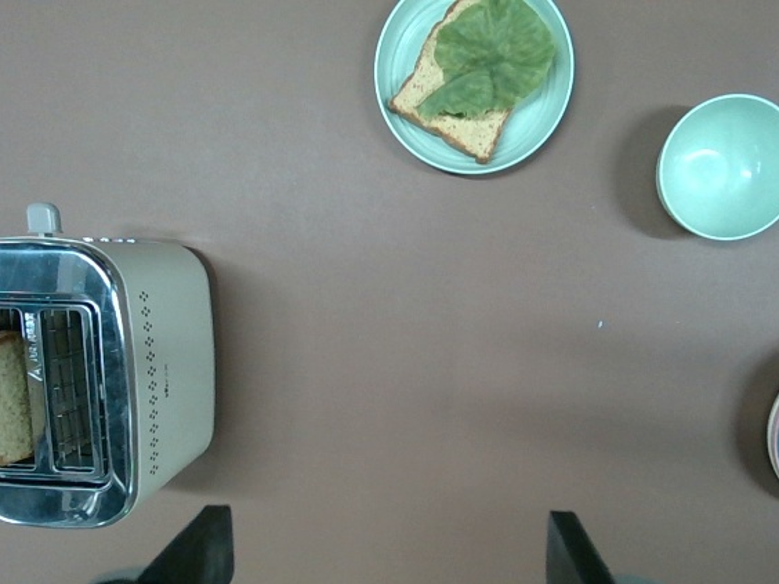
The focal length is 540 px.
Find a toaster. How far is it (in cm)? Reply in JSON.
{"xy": [111, 314], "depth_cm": 43.7}
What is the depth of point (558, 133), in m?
0.559
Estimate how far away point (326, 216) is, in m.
0.585
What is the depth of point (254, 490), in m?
0.636
